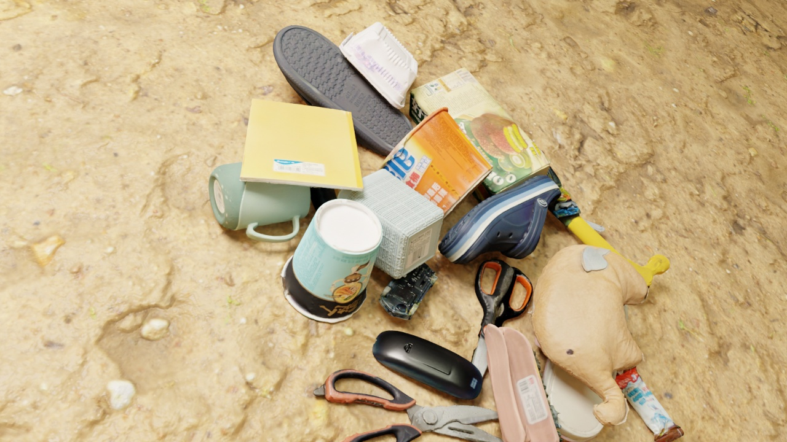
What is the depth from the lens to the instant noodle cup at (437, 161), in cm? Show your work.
Edges: (383, 168), (445, 107)
Physical size across the line of sight ~ 12.5 cm
Size in pixels = sqrt((445 - 383)**2 + (168 - 107)**2) = 87 px
Focal length ~ 560 px
Distance = focal length * physical size / size in pixels = 560 * 12.5 / 87 = 80.5 cm
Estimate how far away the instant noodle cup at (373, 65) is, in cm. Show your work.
Edges: (342, 41), (404, 105)
Physical size across the line of sight ~ 14.7 cm
Size in pixels = sqrt((404 - 342)**2 + (105 - 41)**2) = 89 px
Distance = focal length * physical size / size in pixels = 560 * 14.7 / 89 = 92.5 cm
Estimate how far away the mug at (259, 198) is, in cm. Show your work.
Edges: (208, 179), (307, 214)
Physical size across the line of sight ~ 13.0 cm
Size in pixels = sqrt((307 - 208)**2 + (214 - 179)**2) = 105 px
Distance = focal length * physical size / size in pixels = 560 * 13.0 / 105 = 69.3 cm
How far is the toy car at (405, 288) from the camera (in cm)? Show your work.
Edges: (426, 263), (391, 315)
Physical size across the line of sight ~ 7.9 cm
Size in pixels = sqrt((426 - 391)**2 + (315 - 263)**2) = 63 px
Distance = focal length * physical size / size in pixels = 560 * 7.9 / 63 = 70.2 cm
